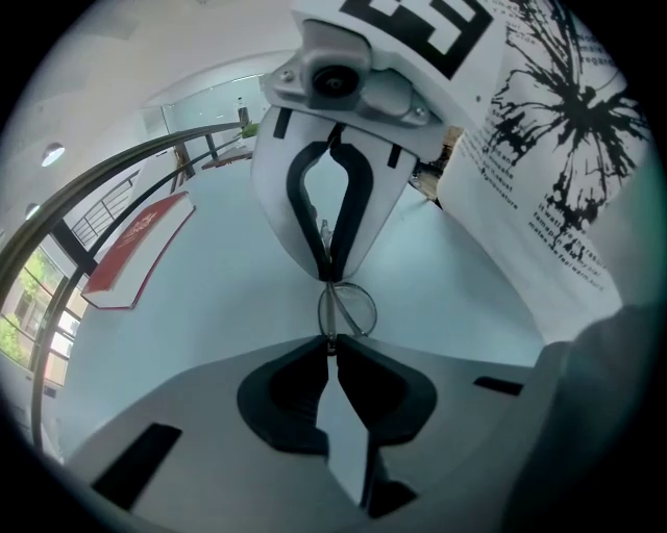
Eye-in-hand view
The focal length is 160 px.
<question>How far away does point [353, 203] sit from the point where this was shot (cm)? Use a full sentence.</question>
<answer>Point [353, 203] has a depth from the camera of 11.0 cm.</answer>
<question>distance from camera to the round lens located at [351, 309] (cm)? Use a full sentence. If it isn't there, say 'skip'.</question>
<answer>The round lens located at [351, 309] has a depth from the camera of 14.6 cm.</answer>
